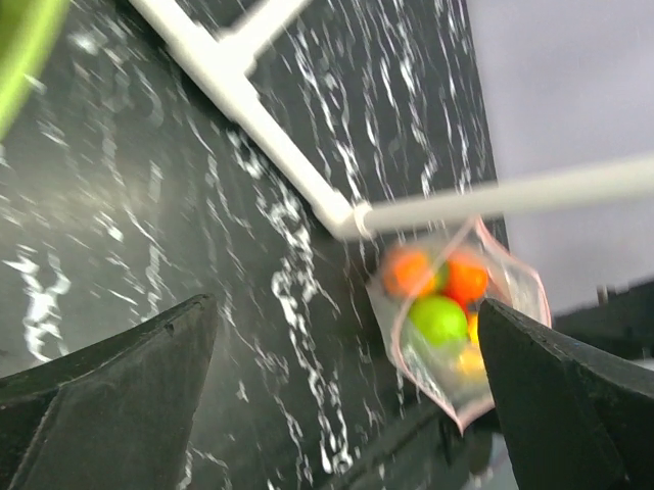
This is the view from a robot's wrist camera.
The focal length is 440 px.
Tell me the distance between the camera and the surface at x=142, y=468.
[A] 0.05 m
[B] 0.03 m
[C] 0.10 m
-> C
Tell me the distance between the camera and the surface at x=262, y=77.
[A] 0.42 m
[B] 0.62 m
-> A
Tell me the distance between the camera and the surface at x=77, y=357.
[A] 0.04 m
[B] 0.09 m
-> B
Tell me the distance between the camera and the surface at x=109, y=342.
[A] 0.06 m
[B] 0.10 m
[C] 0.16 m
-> B
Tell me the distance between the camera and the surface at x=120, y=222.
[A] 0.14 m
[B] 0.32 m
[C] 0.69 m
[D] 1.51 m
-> B
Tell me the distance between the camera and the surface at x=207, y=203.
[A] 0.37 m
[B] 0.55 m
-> A
